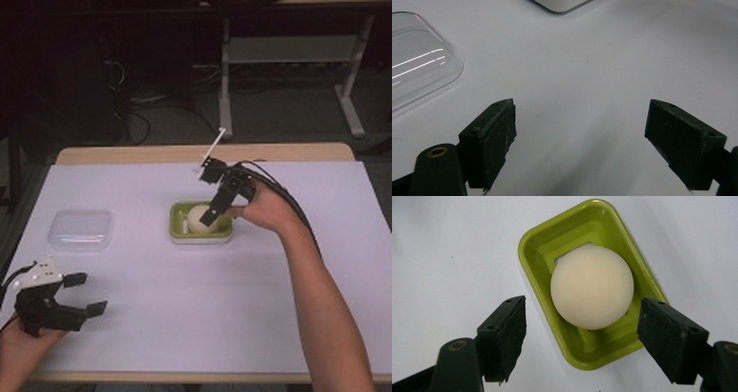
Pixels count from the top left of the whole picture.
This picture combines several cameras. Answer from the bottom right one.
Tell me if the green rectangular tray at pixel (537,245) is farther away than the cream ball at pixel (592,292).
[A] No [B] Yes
B

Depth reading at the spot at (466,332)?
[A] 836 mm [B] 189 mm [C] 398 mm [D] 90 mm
B

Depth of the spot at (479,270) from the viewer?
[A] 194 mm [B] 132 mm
A

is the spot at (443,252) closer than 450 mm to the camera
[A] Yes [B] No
A

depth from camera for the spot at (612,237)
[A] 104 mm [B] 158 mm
B

